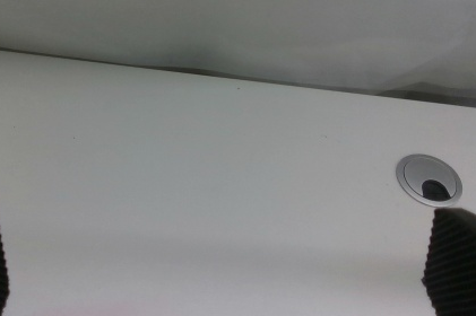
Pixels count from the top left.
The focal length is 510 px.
1. Right or left: which way to slide the gripper toward the small grey round grommet?
right
2. Guess how far the small grey round grommet is from the lens. I need it in millimetres.
437
